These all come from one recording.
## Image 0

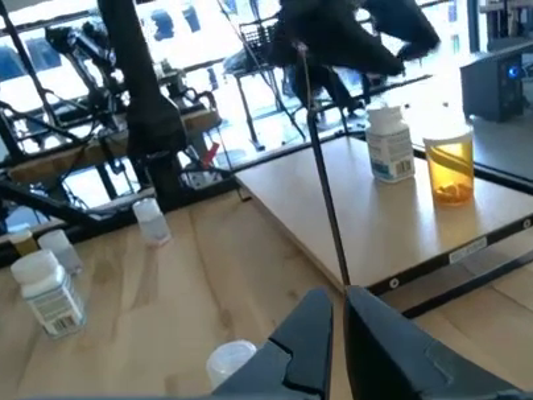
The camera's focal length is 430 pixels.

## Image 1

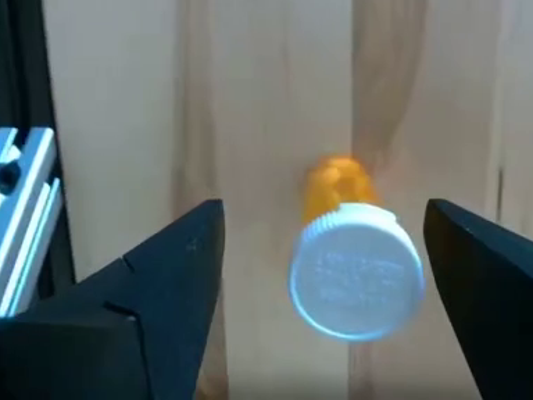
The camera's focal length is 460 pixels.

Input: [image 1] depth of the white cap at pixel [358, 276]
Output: 0.083 m
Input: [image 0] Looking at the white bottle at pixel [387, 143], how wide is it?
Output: 0.043 m
